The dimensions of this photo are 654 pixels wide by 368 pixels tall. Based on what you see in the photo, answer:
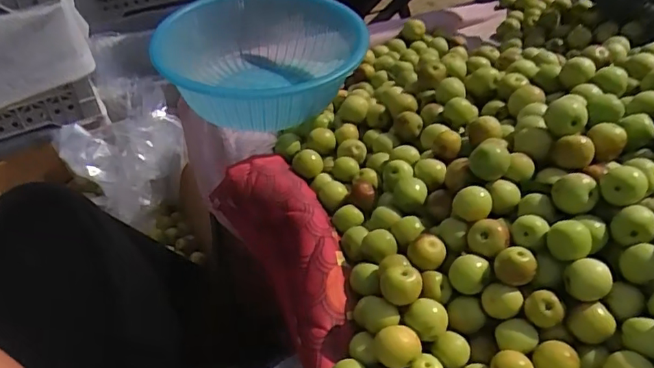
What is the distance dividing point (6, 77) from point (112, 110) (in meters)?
0.240

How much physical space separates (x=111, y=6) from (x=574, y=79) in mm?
1530

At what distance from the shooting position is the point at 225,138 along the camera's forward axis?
70.3cm

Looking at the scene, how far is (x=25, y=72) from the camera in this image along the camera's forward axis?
38.18 inches

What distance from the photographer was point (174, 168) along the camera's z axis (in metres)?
0.956

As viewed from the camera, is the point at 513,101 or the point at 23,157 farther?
the point at 23,157

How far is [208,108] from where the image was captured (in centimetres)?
66.6

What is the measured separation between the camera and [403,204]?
0.545m

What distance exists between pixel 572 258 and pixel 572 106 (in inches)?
5.73

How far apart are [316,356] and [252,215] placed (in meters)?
0.204

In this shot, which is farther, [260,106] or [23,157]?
[23,157]

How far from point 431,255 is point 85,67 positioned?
2.747 feet

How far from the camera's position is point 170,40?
30.62 inches

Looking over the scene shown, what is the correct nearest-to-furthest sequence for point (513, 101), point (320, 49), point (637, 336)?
point (637, 336) < point (513, 101) < point (320, 49)

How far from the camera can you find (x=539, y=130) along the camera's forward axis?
52.6 cm

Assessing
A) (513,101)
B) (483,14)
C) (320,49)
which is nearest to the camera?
(513,101)

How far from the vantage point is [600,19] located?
2.938ft

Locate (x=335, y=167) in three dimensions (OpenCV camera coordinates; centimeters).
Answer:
(0.6, -1.7, 61.8)

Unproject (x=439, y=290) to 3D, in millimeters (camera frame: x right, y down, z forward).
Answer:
(96, 94, 465)

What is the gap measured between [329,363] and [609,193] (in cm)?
27.3

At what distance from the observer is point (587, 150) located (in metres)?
0.503

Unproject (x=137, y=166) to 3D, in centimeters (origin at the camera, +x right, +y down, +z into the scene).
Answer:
(-36.7, -3.3, 98.2)

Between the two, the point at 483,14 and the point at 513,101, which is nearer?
the point at 513,101
